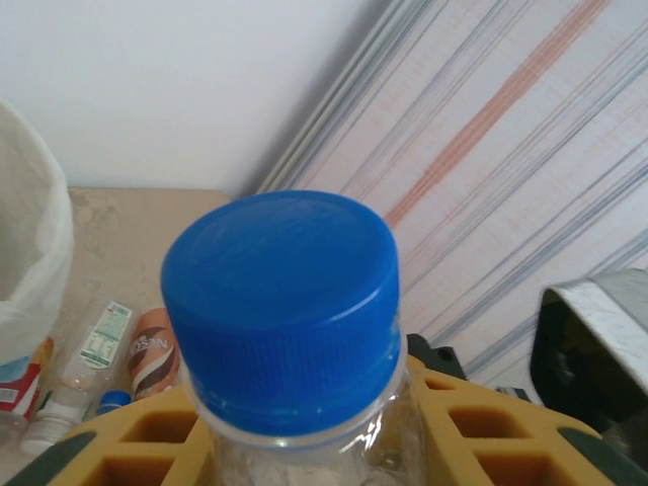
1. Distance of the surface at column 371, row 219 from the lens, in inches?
around 2.5 in
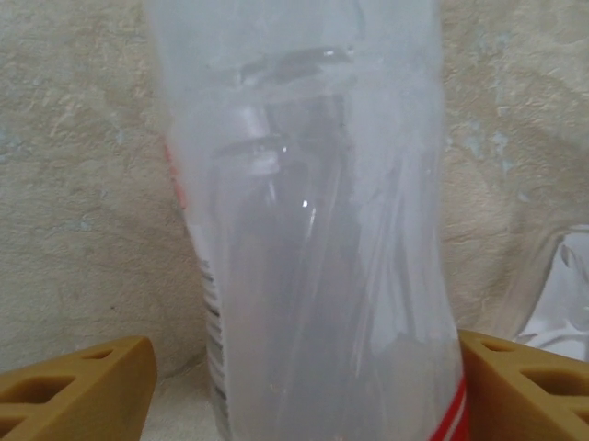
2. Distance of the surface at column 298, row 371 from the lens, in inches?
around 3.1 in
